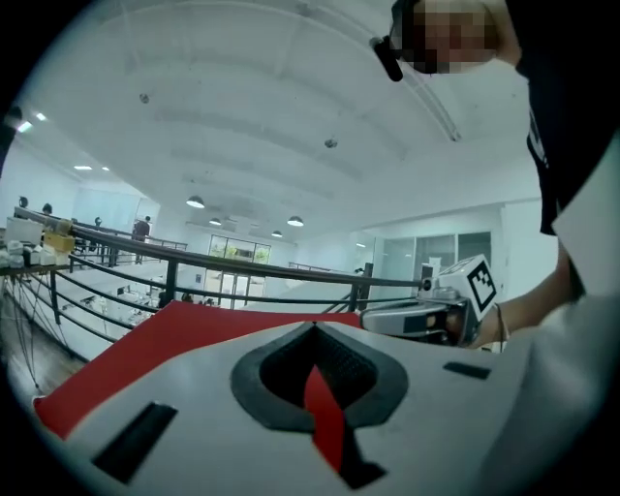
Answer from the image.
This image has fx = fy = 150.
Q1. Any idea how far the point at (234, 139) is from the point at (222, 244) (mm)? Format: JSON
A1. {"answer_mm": 4652}

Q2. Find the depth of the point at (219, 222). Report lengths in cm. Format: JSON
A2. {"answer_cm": 581}

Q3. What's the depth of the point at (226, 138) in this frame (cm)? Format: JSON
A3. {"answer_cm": 281}

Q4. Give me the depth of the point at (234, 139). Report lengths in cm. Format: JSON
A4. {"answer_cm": 287}

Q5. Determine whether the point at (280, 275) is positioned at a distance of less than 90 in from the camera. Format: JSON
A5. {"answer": true}

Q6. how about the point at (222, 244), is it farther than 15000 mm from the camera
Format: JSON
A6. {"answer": false}

